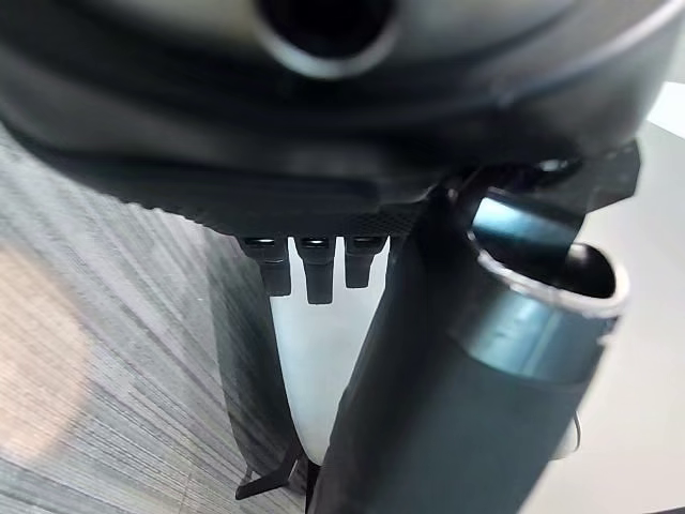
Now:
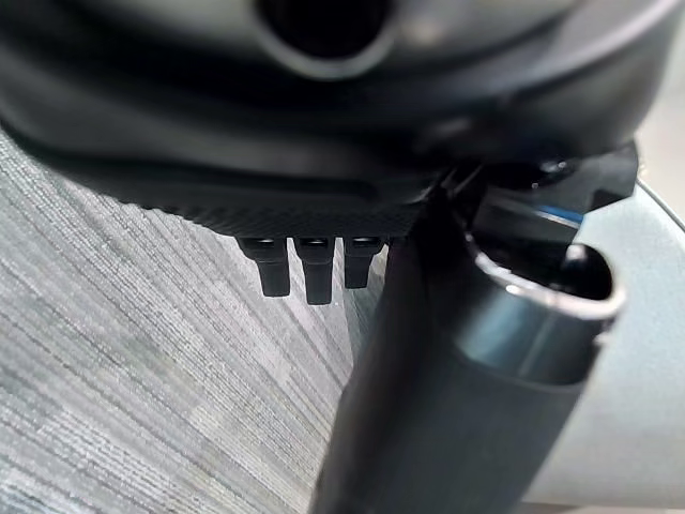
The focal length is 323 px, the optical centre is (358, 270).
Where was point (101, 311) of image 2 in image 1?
out of view
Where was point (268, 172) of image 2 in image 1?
on the gripper
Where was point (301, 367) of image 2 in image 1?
[146, 377]
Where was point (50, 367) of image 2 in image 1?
out of view
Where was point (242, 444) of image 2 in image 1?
[72, 467]
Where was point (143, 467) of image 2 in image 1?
out of view
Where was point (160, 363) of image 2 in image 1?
out of view
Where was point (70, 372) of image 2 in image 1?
out of view
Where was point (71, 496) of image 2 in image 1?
out of view
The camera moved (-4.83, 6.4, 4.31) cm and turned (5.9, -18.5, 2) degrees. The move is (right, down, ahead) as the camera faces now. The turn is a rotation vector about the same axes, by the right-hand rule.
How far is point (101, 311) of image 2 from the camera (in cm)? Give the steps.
Same point in image 1: out of view, so can't triangulate
Depth by eye: about 23.8 cm
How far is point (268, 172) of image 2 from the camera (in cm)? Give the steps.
Same point in image 1: it moves with the camera, so can't triangulate
Depth by eye: about 5.7 cm
